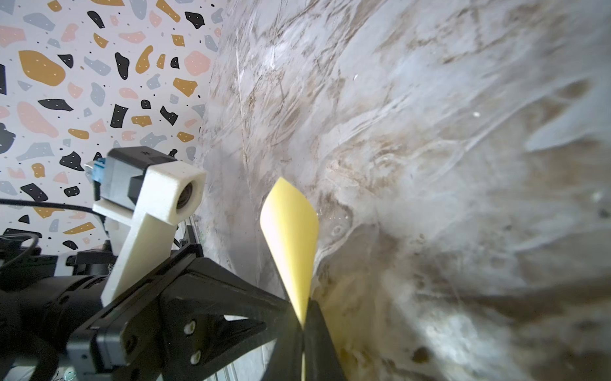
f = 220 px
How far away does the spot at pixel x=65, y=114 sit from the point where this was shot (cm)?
around 47.8cm

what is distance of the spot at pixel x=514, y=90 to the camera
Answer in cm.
around 7.7cm

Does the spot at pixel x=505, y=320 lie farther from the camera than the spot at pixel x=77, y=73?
no

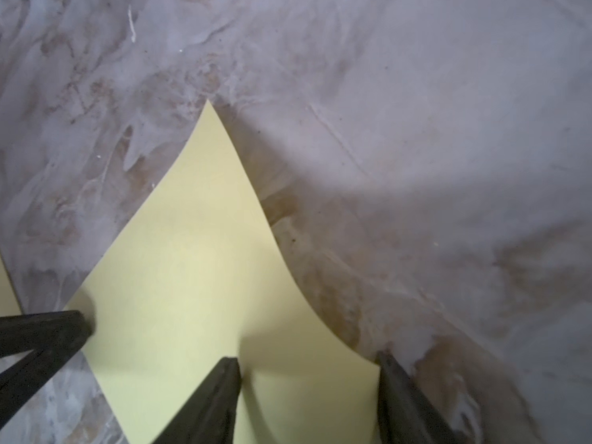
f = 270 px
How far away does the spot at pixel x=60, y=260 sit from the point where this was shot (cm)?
around 15.8cm

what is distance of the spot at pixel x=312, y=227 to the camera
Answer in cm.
around 10.4cm

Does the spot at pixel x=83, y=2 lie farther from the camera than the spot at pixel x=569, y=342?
yes

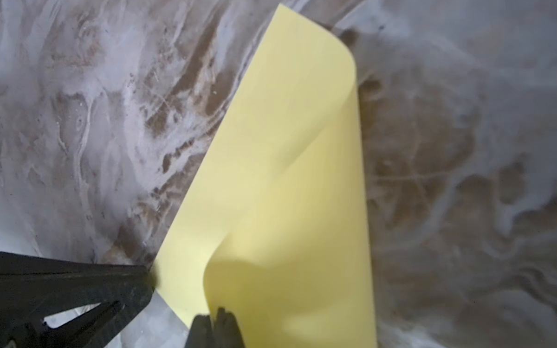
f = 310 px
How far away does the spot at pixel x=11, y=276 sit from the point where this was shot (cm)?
around 12.2cm

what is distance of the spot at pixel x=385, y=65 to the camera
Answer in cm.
around 10.4cm

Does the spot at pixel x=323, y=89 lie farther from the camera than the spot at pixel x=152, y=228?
no

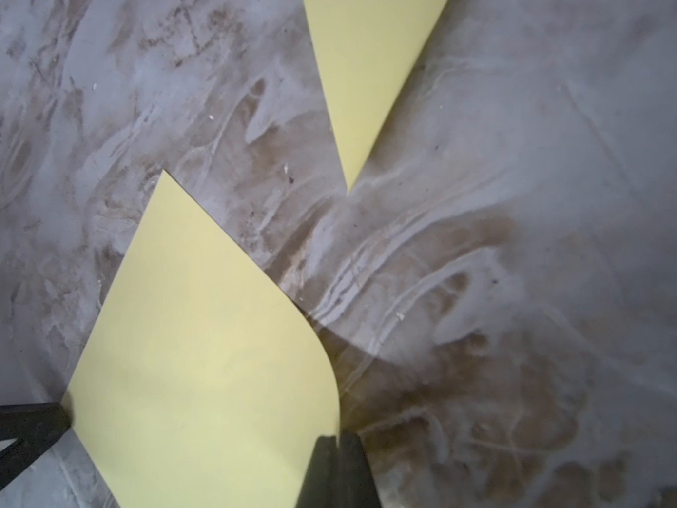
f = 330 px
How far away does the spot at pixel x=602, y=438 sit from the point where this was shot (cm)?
around 8.2cm

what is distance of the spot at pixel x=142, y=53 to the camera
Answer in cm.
around 14.5cm

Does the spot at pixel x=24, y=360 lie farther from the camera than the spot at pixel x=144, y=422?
yes

